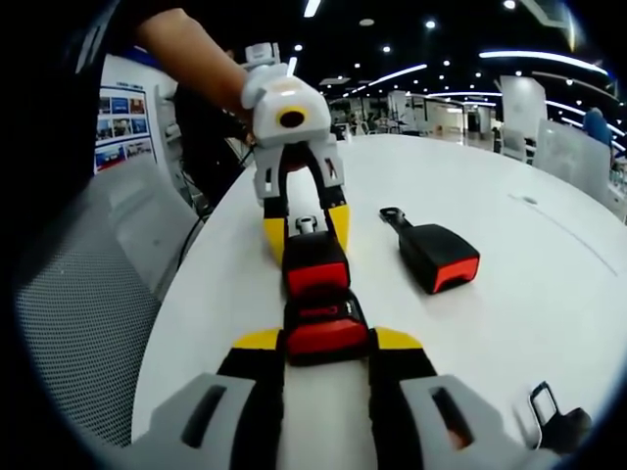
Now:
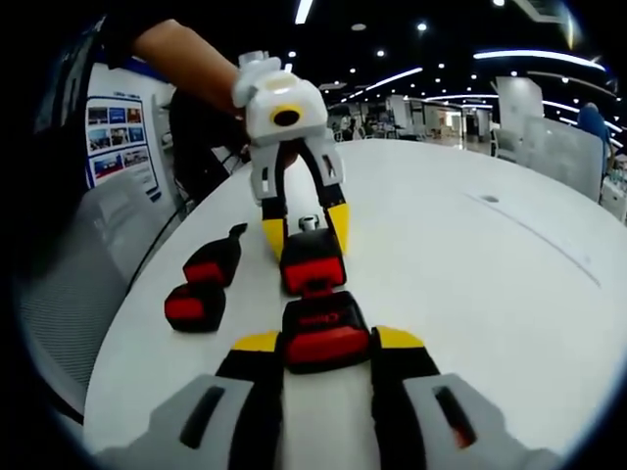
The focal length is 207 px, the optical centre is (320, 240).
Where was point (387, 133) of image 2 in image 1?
[390, 129]
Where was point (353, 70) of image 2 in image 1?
[357, 65]
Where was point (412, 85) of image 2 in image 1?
[416, 81]
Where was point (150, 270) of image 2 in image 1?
[188, 274]
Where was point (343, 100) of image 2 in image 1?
[345, 95]
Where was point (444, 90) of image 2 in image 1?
[447, 87]
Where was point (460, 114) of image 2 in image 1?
[462, 110]
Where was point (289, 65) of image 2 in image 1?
[294, 58]
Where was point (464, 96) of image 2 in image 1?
[467, 93]
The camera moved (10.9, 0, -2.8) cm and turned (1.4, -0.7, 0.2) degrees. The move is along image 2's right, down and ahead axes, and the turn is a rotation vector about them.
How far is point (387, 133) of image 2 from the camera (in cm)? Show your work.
Match in image 1: (390, 129)
Lens distortion: too large to triangulate
Estimated depth ≈ 485.5 cm
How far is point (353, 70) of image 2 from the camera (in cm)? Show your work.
Match in image 1: (357, 65)
Lens distortion: too large to triangulate
Estimated depth ≈ 389.5 cm
